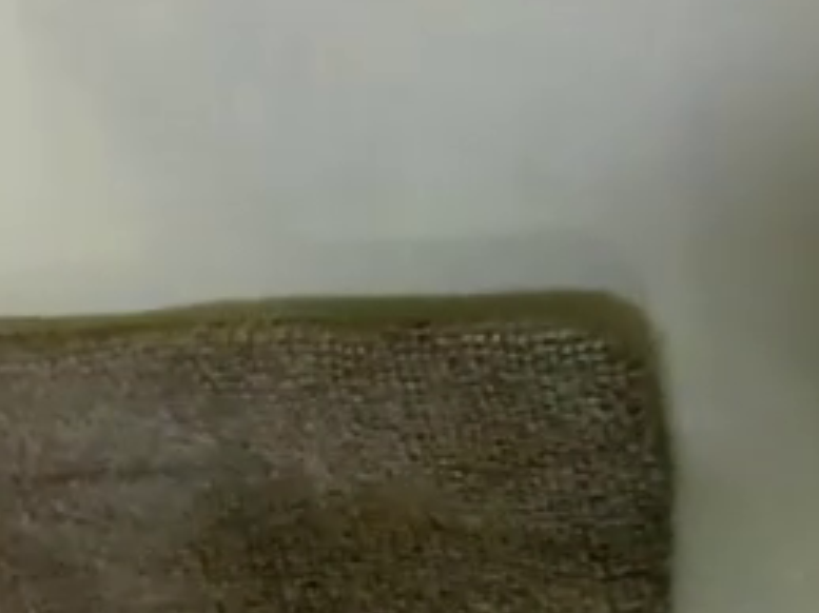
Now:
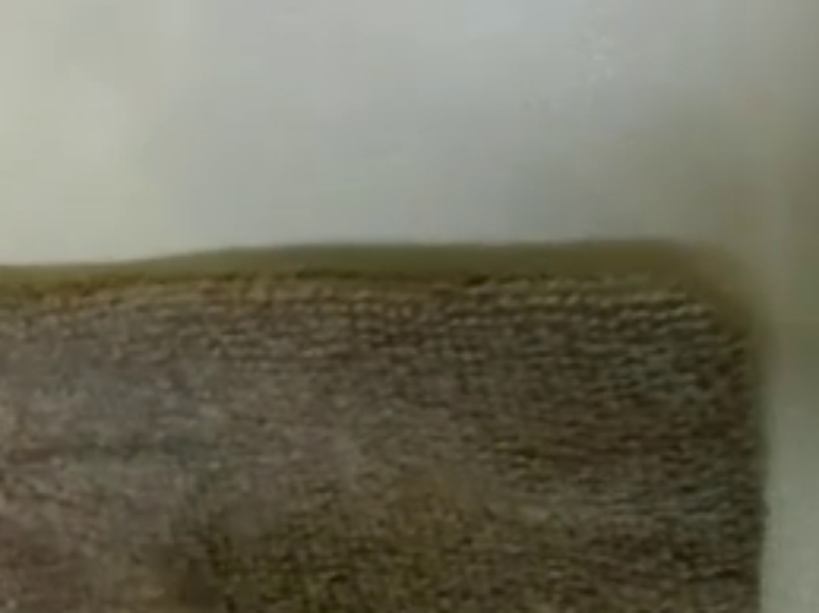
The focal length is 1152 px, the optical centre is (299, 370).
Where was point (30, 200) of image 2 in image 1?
[55, 260]
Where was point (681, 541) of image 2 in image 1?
[595, 545]
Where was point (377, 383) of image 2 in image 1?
[339, 411]
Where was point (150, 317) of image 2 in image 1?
[152, 356]
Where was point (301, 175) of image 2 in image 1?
[277, 238]
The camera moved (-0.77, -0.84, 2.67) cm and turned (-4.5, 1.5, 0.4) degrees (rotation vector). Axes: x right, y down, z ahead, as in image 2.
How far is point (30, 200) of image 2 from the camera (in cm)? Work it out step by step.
In image 1: (55, 260)
Lens distortion: small
Corrected for the turn = (55, 260) rotated by (4.5, -1.5, -0.4) degrees = (19, 169)
Shift in y = 169 - 200 = -31 px
Pixels from centre = 169 - 370 = -201 px
Depth = (focal length · move down - pixels from centre · move ahead) / shift = (1152 · (-0.84) - (-201) · 2.67) / (-31) = (-967.68 - (-536.67)) / (-31) = -431.01 / (-31) = 13.9 cm
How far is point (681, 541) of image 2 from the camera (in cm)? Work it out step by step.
In image 1: (595, 545)
Lens distortion: too large to triangulate
Depth ≈ 12.7 cm
